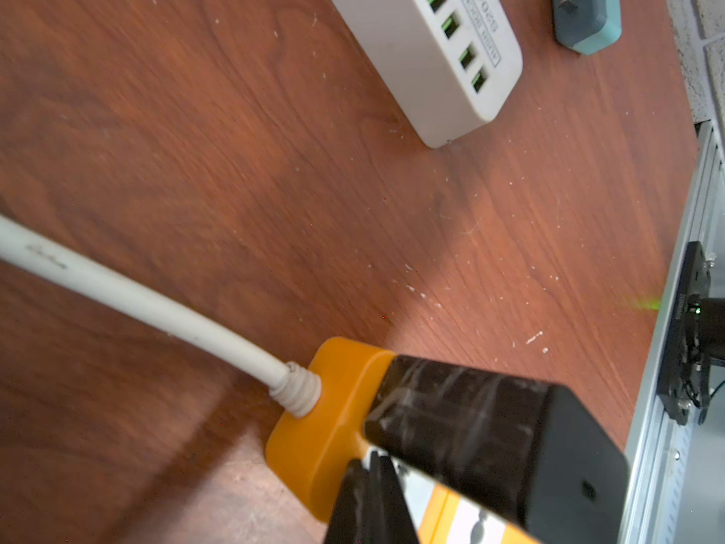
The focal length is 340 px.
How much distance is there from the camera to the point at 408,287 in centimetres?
14.5

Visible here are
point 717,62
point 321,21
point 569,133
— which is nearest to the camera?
point 321,21

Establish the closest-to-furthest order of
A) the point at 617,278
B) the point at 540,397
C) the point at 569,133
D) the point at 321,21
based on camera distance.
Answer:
1. the point at 540,397
2. the point at 321,21
3. the point at 569,133
4. the point at 617,278

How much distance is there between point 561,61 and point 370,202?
7.47 inches

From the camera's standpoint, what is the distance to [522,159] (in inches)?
7.53

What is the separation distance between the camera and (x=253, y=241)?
0.11 m

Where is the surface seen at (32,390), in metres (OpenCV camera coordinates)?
(-0.078, 0.026, 0.083)

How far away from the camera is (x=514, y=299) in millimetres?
187

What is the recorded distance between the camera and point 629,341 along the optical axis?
0.925ft

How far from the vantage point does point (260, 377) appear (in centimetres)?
9.6

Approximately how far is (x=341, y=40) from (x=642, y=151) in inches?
12.75

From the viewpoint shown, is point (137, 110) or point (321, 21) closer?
point (137, 110)

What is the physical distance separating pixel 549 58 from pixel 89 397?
0.28m

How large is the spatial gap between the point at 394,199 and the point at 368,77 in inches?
1.81

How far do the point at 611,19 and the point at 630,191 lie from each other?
0.14 m

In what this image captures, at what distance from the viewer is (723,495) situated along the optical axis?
0.44 metres

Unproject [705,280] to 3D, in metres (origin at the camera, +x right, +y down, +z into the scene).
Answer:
(0.398, 0.009, 0.379)

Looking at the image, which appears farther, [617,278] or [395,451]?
[617,278]

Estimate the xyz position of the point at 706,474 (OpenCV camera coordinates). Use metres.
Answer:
(0.422, 0.232, 0.401)

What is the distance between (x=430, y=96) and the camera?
0.440 ft

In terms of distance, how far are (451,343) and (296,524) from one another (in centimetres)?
9.1

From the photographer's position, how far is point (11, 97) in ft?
0.26

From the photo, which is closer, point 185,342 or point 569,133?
point 185,342
